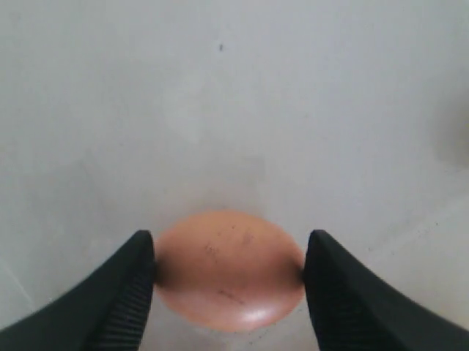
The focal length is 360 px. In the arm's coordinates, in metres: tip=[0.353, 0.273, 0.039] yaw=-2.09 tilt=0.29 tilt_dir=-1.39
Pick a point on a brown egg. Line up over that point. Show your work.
Brown egg: at (229, 273)
Going straight down, the gripper lands at: (231, 256)
Error right in the image ≈ -0.003 m
Error up in the image ≈ -0.001 m
Image right, in the arm's axes = (cos(yaw), sin(yaw)) = (cos(-2.09), sin(-2.09)) = (-0.496, -0.868)
Image up, in the arm's axes = (-sin(yaw), cos(yaw)) = (0.868, -0.496)
Move = error right × image right + error up × image up = -0.003 × (-0.496, -0.868) + (-0.001) × (0.868, -0.496) = (0.001, 0.003) m
New position = tip + move = (0.353, 0.273) + (0.001, 0.003) = (0.354, 0.276) m
Distance to move = √(0.001² + 0.003²) = 0.003 m
Lined up already (within 0.02 m)? 0.003 < 0.02, so yes
